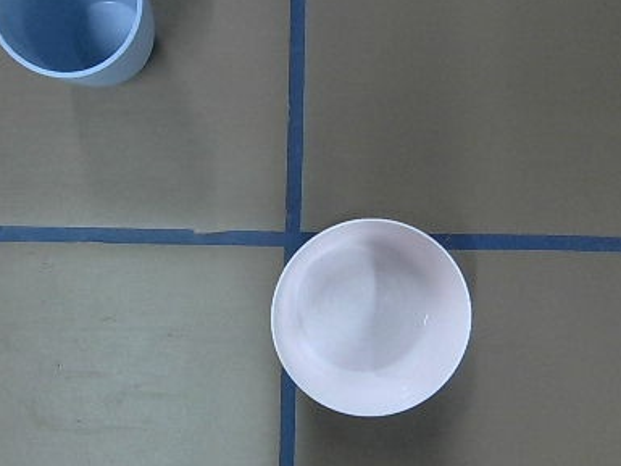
Could you estimate how far pixel <300, 170> is from the camera? -> approx. 48.9 cm
Does pixel <397, 358> lie beyond 30 cm of the camera? -> yes
What's the distance from my viewpoint to pixel <252, 302>? -> approx. 49.2 cm
Find the distance between pixel <126, 245> and the camera. -> approx. 48.6 cm
Find the depth of the pale pink bowl seen at <371, 316>. -> approx. 49.6 cm
Quick one: depth of pixel <454, 129>? -> approx. 49.3 cm
What's the camera depth reading for pixel <307, 337>? -> approx. 49.5 cm
If I'm looking through this camera, how far away is pixel <197, 371>? -> approx. 49.2 cm
